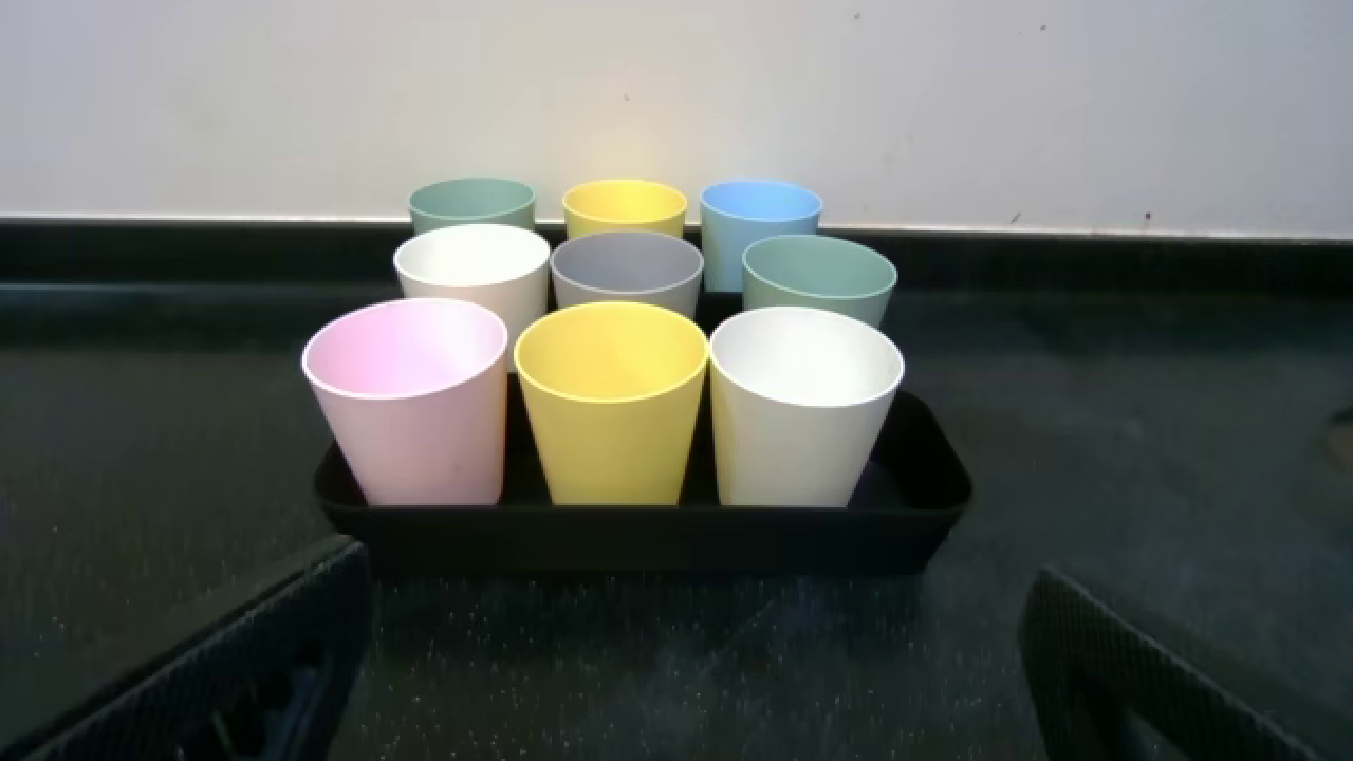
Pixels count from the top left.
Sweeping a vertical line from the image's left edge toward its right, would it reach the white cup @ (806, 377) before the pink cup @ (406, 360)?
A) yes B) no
B
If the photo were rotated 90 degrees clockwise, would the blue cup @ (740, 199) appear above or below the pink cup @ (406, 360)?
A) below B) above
A
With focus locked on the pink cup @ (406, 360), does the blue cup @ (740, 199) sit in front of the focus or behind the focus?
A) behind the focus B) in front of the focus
A
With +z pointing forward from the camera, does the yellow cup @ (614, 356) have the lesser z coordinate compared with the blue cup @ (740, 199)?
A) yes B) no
A
